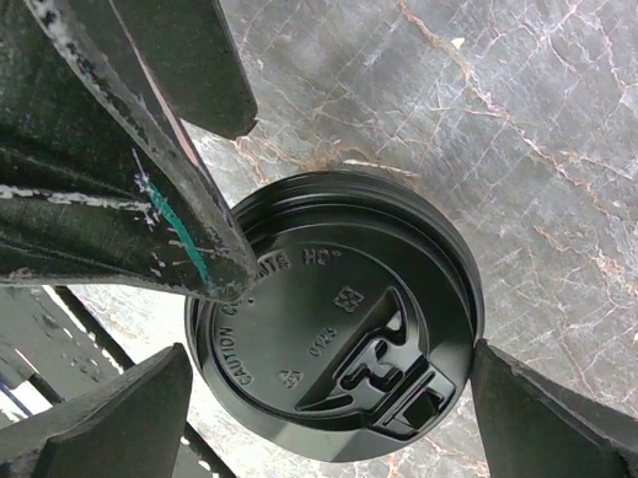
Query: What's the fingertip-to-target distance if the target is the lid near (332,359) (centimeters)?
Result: 0.3
